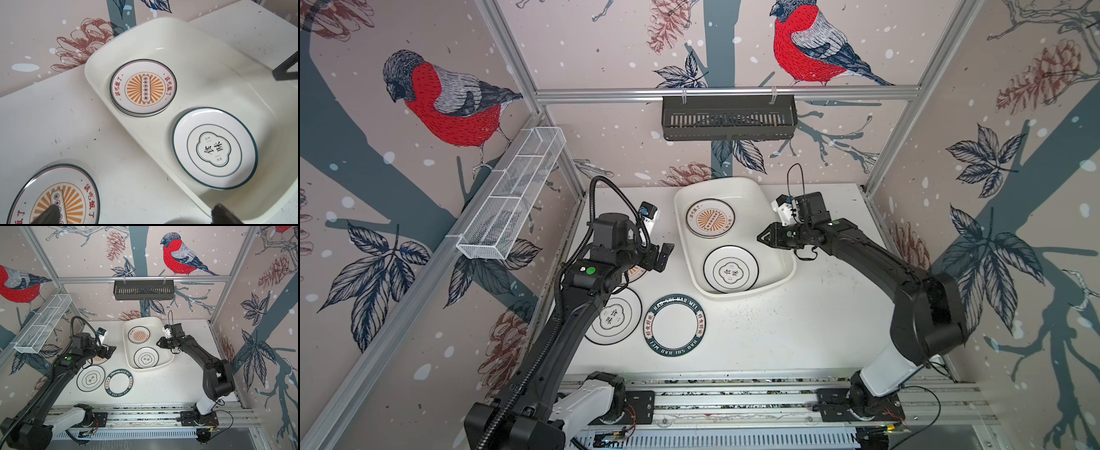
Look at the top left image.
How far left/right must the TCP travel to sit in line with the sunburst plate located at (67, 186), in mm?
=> 143 mm to the left
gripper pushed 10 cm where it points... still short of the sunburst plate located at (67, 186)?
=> yes
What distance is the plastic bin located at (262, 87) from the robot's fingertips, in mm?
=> approximately 425 mm
